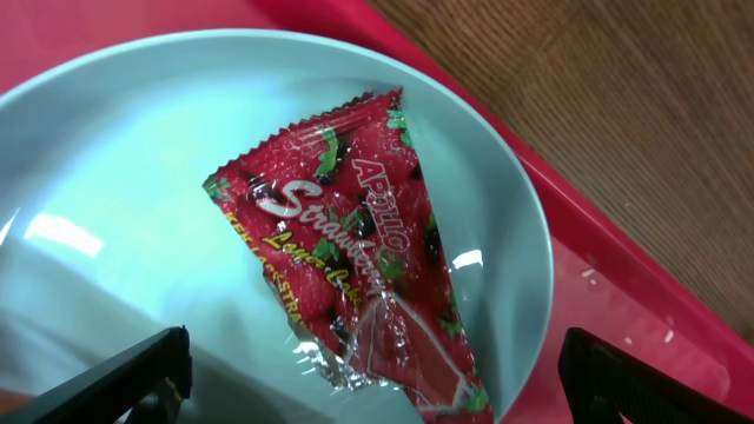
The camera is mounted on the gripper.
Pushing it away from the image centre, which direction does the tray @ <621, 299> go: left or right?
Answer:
Right
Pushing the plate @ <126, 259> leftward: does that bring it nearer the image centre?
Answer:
No
